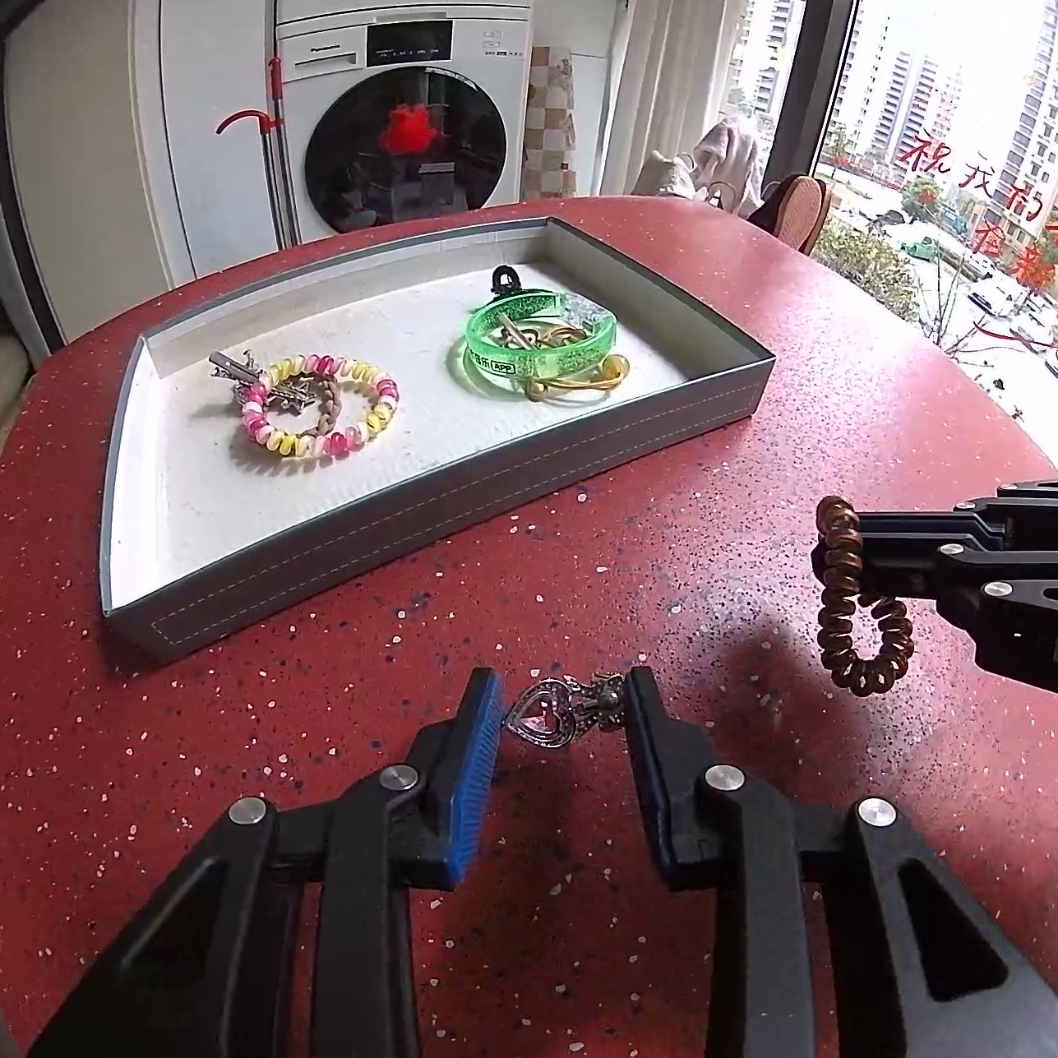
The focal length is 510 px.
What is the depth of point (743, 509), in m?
0.204
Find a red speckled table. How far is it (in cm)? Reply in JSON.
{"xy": [311, 730], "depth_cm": 13.6}
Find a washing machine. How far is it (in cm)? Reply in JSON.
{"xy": [402, 130], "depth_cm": 82.1}
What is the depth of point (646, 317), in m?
0.277
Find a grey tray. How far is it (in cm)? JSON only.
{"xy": [435, 529], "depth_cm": 17.3}
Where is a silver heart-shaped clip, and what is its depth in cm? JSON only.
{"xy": [554, 715], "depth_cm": 12.3}
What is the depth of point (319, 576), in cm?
15.5
